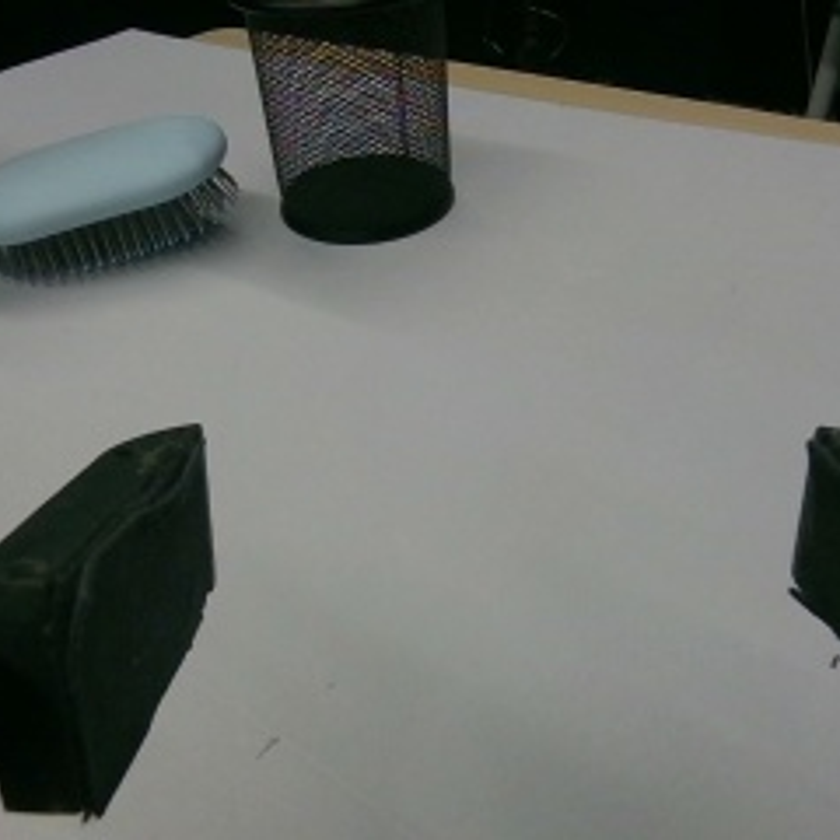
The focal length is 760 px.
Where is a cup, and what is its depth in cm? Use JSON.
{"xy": [348, 54], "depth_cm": 28.6}
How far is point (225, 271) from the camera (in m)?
0.33
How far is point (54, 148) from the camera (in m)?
0.33
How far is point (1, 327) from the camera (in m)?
0.31
